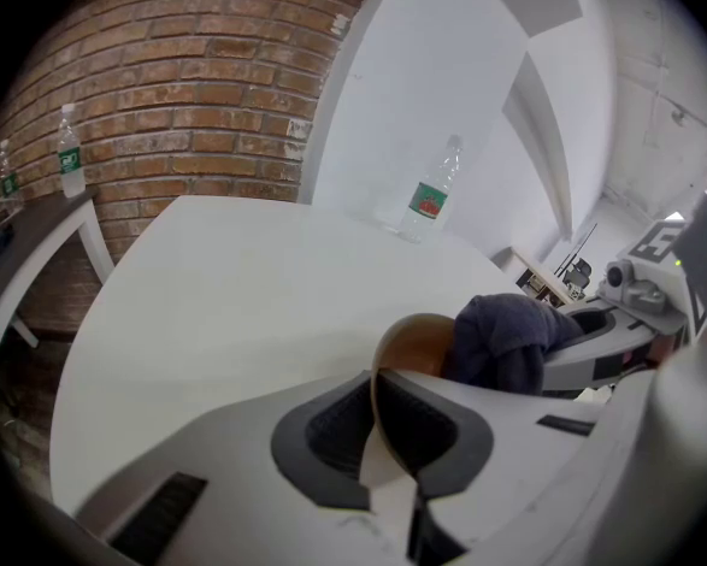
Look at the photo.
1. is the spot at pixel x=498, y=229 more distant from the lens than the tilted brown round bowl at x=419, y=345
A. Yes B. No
A. Yes
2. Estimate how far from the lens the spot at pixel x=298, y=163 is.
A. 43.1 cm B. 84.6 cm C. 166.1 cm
A. 43.1 cm
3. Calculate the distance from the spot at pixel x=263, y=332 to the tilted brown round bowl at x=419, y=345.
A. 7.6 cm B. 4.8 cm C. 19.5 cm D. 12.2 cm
D. 12.2 cm
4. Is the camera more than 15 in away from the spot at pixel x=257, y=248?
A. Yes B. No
B. No
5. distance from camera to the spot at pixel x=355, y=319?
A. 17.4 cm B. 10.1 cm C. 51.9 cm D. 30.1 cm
A. 17.4 cm
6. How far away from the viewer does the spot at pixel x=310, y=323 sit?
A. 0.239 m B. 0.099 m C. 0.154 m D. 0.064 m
C. 0.154 m
